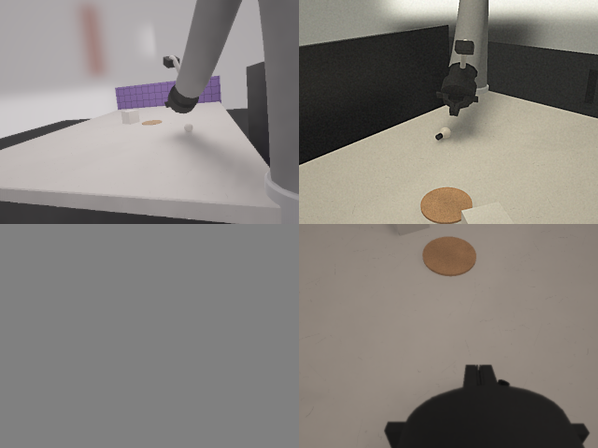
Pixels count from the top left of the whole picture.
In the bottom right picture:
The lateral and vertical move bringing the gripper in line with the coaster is 3.7 cm to the left and 6.0 cm up.
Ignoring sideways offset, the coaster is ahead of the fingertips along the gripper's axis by 21.9 cm.
